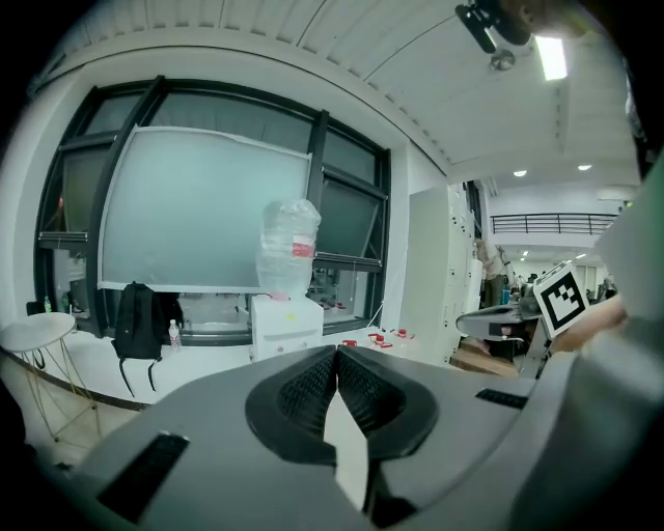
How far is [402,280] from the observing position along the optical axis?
1.50 meters

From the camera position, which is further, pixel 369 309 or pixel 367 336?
pixel 369 309

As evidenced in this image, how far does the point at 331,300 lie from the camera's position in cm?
157.6

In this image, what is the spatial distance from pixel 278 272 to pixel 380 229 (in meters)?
1.41

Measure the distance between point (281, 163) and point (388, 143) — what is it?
1.38 metres

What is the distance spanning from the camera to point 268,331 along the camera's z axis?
1.904ft

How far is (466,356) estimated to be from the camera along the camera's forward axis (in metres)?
1.40

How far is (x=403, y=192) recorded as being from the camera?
1.56 metres

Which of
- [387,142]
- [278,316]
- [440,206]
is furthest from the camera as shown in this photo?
[387,142]

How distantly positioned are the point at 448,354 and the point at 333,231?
1.85 meters

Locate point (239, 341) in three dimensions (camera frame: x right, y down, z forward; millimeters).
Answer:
(-711, 571, 1007)

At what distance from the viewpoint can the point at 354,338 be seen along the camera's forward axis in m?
1.39

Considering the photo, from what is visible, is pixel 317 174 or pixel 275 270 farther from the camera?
pixel 317 174

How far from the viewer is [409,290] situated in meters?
1.44

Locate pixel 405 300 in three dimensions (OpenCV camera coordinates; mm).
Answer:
(709, 343, 1466)

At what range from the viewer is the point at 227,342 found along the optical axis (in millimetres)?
959

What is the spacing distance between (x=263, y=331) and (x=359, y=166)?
189.2 centimetres

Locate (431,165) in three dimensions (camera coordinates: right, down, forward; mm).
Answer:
(1401, -1454, 1822)

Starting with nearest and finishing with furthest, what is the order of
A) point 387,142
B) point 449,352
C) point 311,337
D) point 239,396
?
1. point 239,396
2. point 311,337
3. point 449,352
4. point 387,142

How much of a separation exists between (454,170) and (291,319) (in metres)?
3.22

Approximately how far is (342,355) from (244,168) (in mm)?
1417

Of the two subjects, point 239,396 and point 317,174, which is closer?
point 239,396

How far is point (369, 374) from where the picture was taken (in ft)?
0.24
